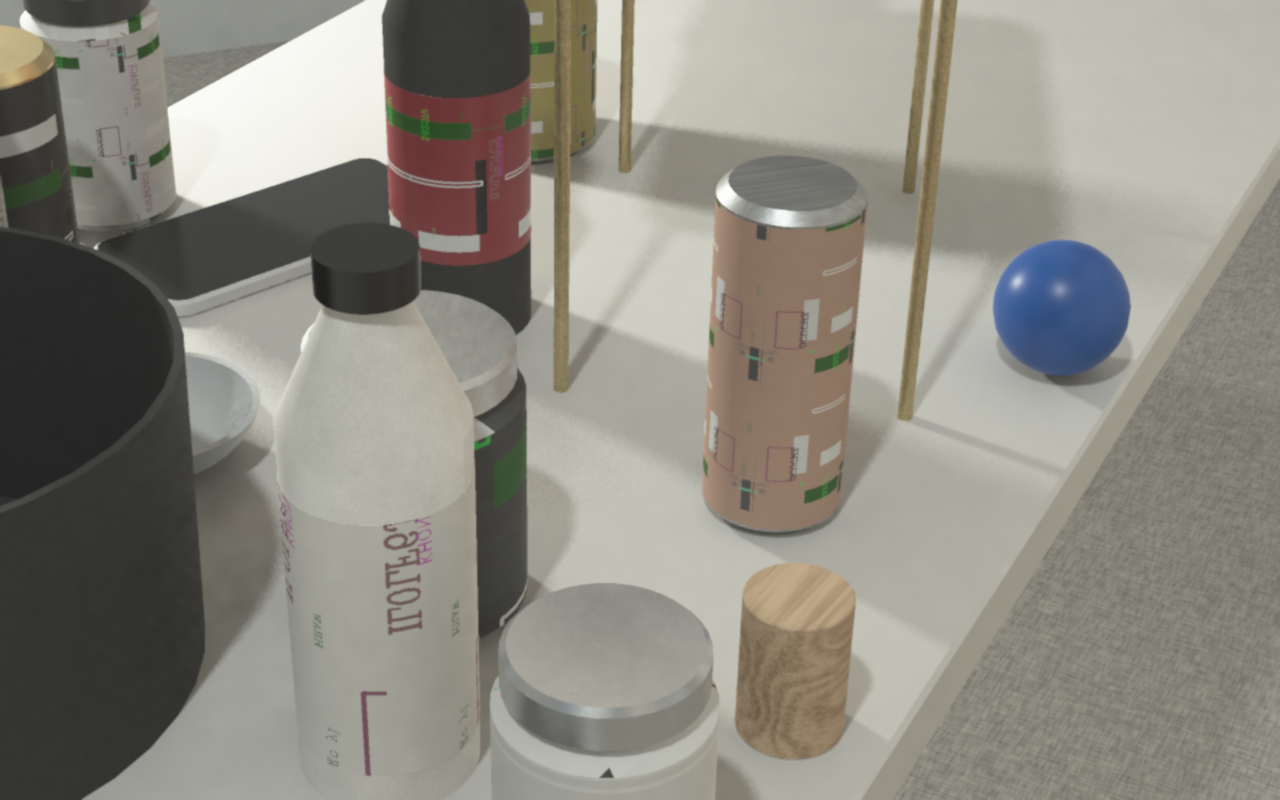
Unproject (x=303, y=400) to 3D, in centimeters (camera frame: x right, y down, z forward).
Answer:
(-9.4, 0.0, 58.2)

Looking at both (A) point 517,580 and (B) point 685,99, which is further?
(B) point 685,99

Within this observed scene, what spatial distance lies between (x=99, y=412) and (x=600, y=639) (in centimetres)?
26.3

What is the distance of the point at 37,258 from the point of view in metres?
0.72

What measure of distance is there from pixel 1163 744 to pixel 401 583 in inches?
55.91

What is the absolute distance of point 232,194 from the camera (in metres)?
1.01

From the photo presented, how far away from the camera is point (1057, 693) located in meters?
1.94

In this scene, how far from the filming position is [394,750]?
631 mm

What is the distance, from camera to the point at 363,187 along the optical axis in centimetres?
100.1

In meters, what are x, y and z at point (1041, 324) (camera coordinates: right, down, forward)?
(0.164, -0.031, 0.849)

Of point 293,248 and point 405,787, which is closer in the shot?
point 405,787

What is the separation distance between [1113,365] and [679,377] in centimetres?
18.7

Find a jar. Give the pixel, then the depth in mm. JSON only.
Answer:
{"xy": [604, 699], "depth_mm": 542}

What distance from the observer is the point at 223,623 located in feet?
2.37

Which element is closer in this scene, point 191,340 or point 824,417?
point 824,417

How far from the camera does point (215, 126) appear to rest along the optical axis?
3.534ft

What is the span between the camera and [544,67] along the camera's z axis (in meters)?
1.02

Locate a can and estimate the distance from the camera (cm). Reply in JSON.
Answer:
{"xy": [781, 341], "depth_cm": 72.8}

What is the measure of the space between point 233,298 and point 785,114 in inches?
13.29
